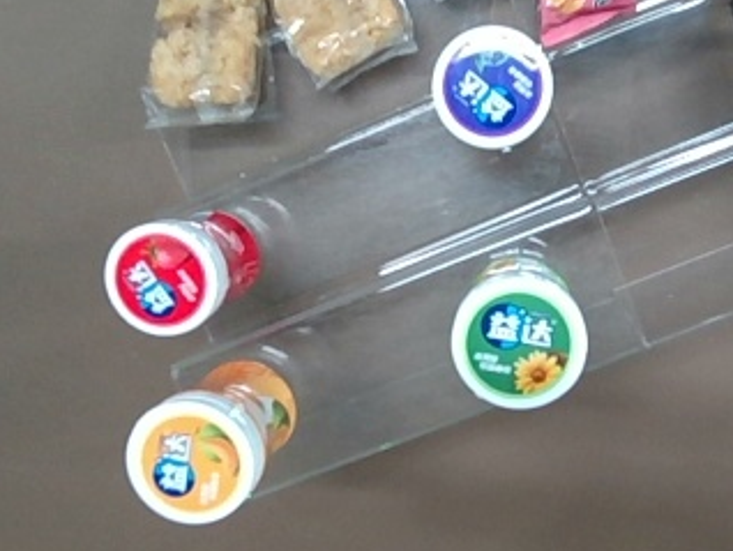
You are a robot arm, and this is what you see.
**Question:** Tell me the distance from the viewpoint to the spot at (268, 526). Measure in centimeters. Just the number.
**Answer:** 63.2

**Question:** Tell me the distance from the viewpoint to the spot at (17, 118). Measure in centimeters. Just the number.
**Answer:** 62.6

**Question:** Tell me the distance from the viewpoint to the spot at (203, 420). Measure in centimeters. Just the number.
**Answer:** 37.9

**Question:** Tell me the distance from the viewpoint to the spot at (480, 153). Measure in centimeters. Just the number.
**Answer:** 56.9

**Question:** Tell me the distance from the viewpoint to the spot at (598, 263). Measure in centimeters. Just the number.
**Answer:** 56.8

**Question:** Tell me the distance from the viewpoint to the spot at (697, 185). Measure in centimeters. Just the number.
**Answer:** 55.0

